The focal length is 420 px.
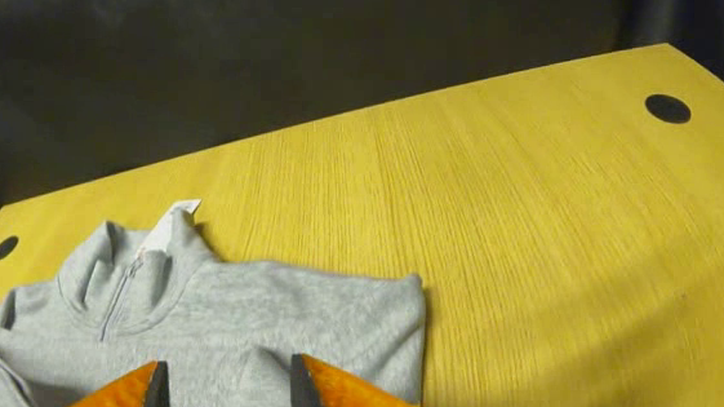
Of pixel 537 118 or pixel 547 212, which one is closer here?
pixel 547 212

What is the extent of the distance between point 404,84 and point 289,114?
0.152 m

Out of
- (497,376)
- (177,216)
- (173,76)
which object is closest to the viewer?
(497,376)

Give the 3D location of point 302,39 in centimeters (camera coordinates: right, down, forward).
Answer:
(-5.7, -21.0, 43.3)

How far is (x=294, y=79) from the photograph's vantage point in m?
0.470

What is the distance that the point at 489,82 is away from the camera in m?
0.488

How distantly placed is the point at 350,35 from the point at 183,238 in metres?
0.308

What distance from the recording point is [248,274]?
1.036 ft

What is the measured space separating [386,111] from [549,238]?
272mm

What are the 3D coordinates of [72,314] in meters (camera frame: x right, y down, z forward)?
(-0.266, 0.129, 0.312)

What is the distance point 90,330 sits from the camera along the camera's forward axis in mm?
297

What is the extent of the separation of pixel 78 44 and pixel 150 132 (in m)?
0.173

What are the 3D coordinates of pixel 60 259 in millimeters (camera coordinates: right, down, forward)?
(-372, 87, 415)

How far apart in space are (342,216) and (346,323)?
0.437 feet

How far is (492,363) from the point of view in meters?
0.239

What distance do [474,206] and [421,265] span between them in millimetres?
79

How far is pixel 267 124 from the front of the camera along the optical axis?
0.514m

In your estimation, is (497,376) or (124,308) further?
(124,308)

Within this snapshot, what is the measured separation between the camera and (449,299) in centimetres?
28.5

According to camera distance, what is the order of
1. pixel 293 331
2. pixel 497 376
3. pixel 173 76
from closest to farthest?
pixel 497 376 → pixel 293 331 → pixel 173 76

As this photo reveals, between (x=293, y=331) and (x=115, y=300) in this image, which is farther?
(x=115, y=300)

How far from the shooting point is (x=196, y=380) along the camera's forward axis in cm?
25.1

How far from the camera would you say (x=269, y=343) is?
271 millimetres
